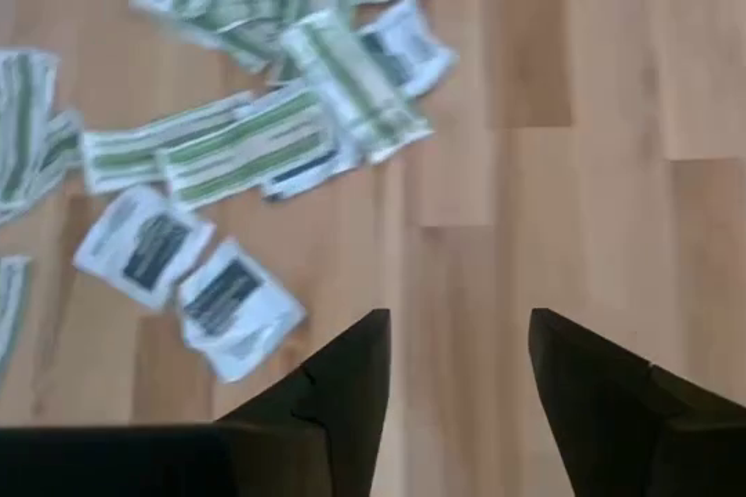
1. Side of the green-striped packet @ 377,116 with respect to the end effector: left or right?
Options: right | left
left
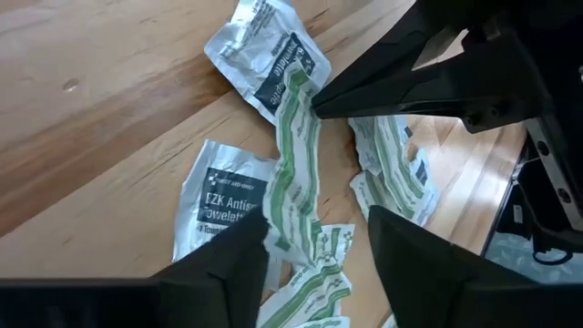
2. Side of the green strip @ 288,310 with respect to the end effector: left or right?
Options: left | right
left
